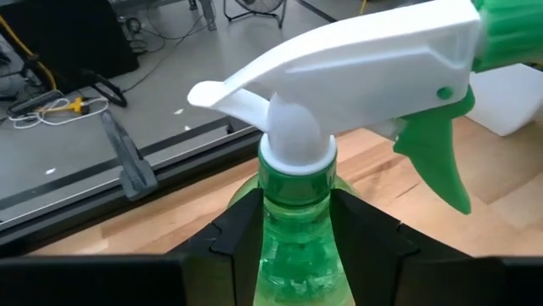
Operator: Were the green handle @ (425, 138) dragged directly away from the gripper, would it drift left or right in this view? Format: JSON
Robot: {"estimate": "right"}
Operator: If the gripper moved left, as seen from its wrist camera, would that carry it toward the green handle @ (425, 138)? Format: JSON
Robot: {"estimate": "no"}
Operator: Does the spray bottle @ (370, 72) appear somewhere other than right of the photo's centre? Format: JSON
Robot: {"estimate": "no"}
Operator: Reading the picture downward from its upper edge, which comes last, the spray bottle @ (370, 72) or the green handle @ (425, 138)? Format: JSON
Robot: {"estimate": "the green handle"}
